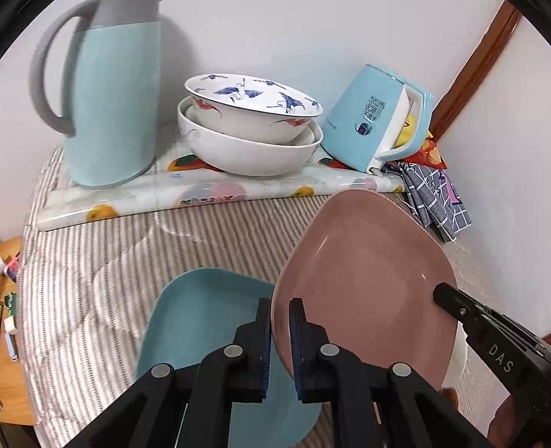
* **range the surface at [202, 386] to the surface at [90, 282]:** 18.4 cm
* **the surface at [384, 101] distance from the surface at [361, 236]:** 29.1 cm
* **closer to camera (the surface at [90, 282] vs the surface at [432, 98]):** The surface at [90, 282]
* **straight-line distance the surface at [403, 296] to the surface at [432, 98]:** 32.5 cm
* **sensor-to-surface at [384, 101] distance:** 32.6 cm
* **the surface at [123, 338] range from camera:** 14.8 cm
* **the surface at [202, 386] distance to camera:** 5.4 cm
* **the surface at [361, 236] observed depth:** 17.5 cm
